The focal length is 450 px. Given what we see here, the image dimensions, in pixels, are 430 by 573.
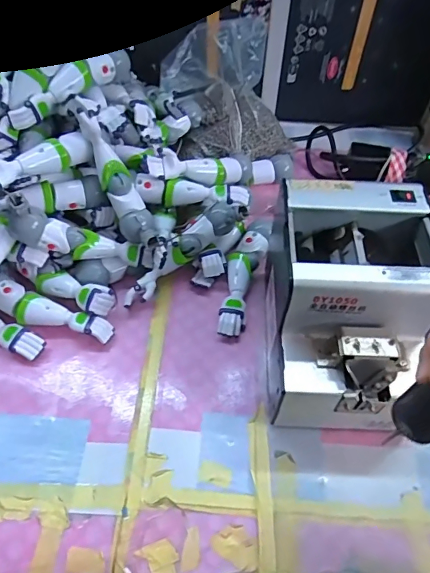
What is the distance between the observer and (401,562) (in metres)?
0.356

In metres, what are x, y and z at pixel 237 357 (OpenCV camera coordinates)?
(0.023, 0.072, 0.453)

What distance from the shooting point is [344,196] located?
0.387 m

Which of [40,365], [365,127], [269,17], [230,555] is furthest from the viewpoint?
[365,127]

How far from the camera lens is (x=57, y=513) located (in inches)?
14.30

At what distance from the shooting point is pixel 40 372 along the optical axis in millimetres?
436

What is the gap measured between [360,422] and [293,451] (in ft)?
0.218

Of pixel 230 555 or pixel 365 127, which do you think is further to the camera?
pixel 365 127

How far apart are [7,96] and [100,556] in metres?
0.422

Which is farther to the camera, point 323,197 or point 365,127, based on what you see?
point 365,127

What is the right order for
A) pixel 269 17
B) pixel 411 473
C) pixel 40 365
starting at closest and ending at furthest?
pixel 411 473
pixel 40 365
pixel 269 17

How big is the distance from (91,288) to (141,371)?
3.83 inches

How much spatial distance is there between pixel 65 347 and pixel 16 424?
3.31 inches

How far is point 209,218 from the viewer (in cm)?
47.6

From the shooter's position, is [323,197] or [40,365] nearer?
[323,197]

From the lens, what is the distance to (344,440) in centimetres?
40.5

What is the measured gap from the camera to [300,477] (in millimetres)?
388

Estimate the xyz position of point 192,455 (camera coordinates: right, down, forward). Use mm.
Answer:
(-20, 148, 393)

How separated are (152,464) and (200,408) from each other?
6.6 cm

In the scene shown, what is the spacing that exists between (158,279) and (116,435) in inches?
6.68

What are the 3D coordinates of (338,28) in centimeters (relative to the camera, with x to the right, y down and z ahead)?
(16.2, -33.7, 58.4)

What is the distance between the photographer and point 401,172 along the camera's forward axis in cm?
57.4

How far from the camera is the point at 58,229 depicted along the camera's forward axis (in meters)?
0.445
